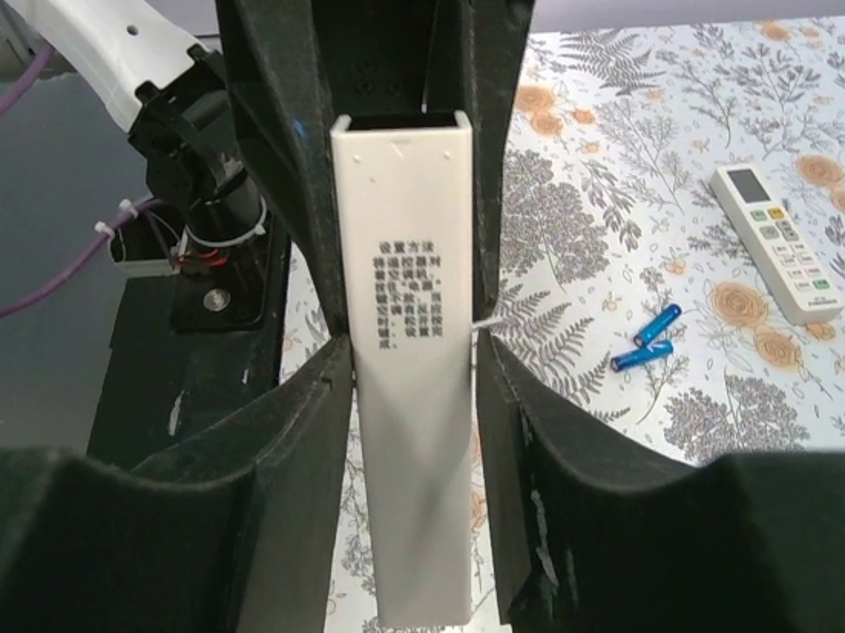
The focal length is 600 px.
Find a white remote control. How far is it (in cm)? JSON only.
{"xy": [807, 296], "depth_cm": 42.0}
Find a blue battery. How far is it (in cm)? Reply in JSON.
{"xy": [670, 311], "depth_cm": 42.8}
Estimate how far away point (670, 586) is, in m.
0.043
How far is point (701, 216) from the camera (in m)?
0.495
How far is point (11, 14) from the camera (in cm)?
63.3
